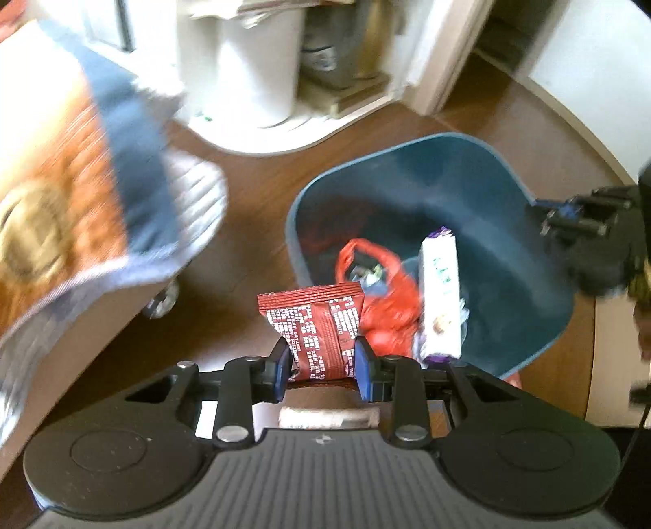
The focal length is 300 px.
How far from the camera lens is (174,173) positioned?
0.242m

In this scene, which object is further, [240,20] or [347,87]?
[347,87]

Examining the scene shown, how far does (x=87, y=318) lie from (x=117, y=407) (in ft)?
0.899

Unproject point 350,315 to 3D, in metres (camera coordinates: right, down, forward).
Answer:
(0.011, 0.020, 0.132)

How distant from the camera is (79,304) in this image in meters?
0.213

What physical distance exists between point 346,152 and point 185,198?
0.518 m

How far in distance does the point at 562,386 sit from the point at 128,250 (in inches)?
34.52

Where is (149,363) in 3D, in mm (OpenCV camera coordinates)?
(-305, 163, 441)

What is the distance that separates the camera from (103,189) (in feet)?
0.597

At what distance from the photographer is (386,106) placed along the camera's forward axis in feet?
2.603

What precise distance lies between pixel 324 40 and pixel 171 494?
77.4 cm

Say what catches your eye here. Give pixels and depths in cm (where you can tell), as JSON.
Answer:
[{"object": "red snack wrapper", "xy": [315, 325], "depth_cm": 13.1}, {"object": "dark teal trash bin", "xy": [407, 162]}, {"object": "red plastic bag", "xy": [390, 309]}]

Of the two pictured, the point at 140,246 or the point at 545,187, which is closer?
the point at 140,246

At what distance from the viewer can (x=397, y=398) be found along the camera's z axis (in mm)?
72

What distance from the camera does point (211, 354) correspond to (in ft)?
1.537

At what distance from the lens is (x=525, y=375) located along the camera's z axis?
53.4 centimetres

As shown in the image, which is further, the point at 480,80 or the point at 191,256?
the point at 480,80

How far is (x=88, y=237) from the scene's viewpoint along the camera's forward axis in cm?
18.5
